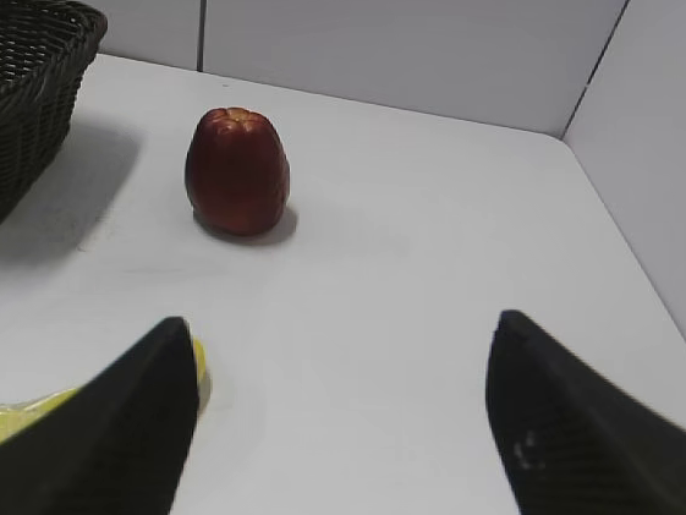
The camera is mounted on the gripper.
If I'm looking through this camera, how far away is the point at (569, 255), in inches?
Somewhere near 18.9 in.

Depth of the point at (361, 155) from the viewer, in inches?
Roughly 22.4 in from the viewpoint.

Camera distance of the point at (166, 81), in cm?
Looks like 64.1 cm.

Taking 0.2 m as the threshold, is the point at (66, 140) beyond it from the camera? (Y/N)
Y

